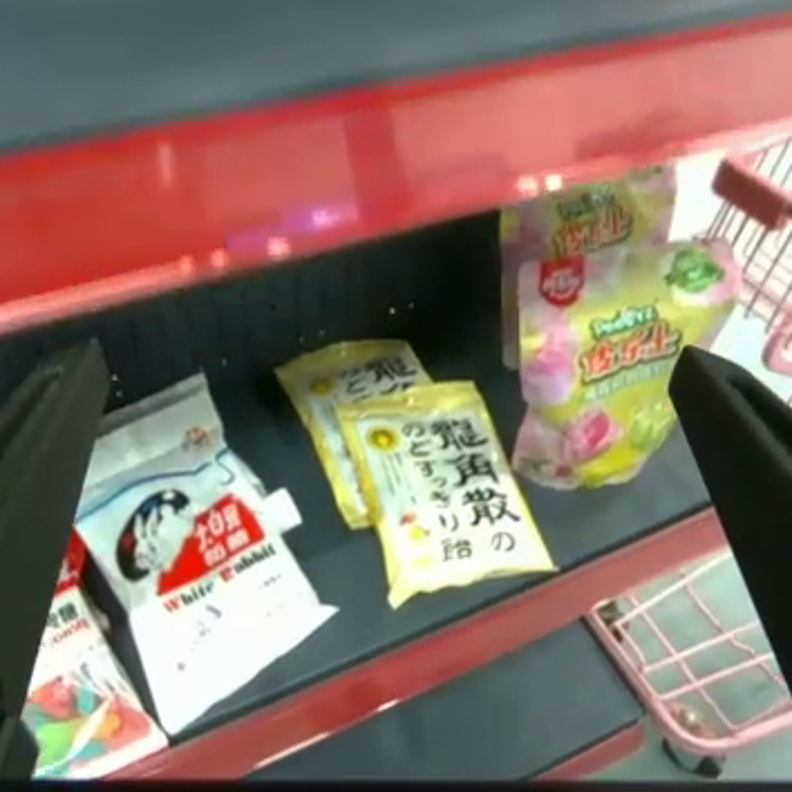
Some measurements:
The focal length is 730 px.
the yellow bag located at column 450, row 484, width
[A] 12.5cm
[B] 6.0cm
[A] 12.5cm
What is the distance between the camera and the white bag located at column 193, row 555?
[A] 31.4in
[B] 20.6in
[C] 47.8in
[B] 20.6in
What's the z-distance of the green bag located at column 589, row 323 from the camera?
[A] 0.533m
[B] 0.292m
[A] 0.533m
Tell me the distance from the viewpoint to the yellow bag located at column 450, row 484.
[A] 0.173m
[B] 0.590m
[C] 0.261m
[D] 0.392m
[B] 0.590m
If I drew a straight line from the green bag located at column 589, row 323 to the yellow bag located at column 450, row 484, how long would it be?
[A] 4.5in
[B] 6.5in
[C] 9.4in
[B] 6.5in
